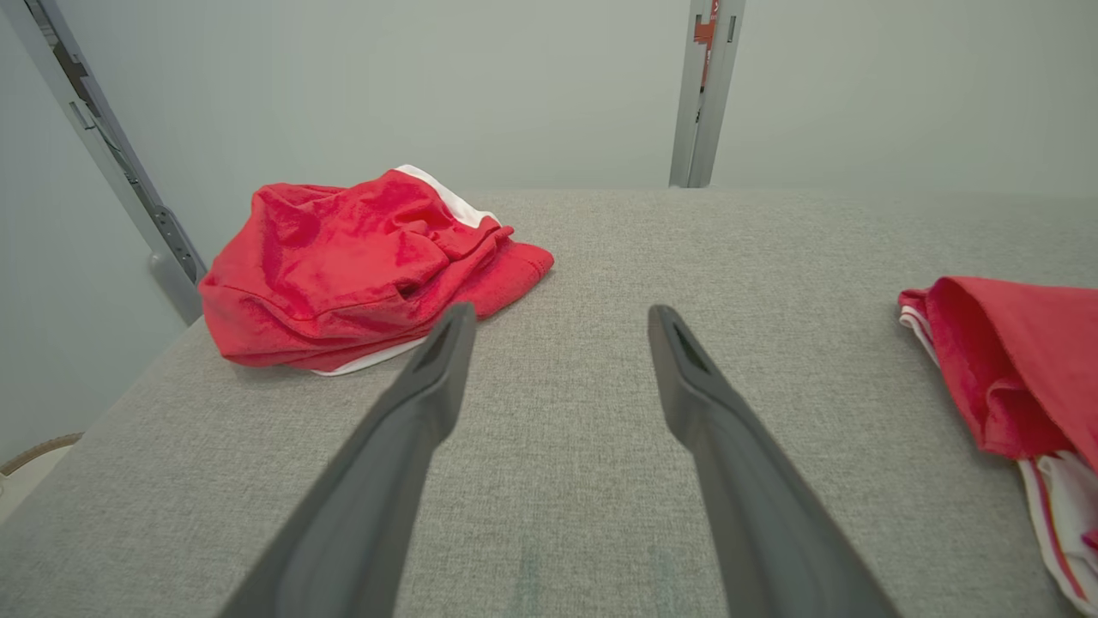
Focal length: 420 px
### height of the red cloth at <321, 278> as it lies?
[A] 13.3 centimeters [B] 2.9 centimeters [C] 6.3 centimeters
C

